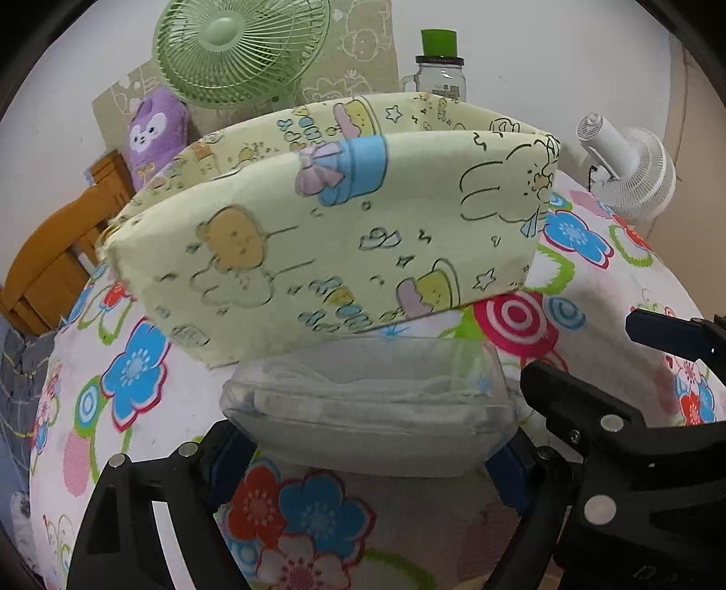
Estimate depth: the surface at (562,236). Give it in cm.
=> about 18.6 cm
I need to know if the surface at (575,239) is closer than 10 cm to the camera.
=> no
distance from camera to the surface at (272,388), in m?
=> about 0.071 m
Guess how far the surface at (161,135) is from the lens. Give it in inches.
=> about 11.0 in
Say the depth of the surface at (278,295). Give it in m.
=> about 0.105 m
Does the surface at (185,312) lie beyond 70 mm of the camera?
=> yes
